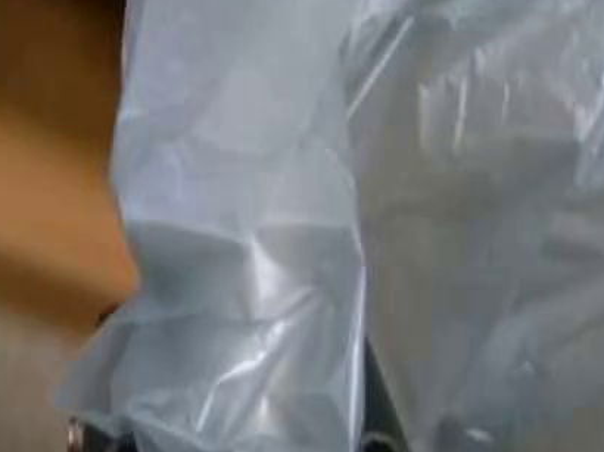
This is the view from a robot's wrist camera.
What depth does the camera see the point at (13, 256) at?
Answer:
391 mm
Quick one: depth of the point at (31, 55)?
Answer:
473 mm
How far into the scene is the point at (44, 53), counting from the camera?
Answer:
479 mm
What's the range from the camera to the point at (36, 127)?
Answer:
442 mm
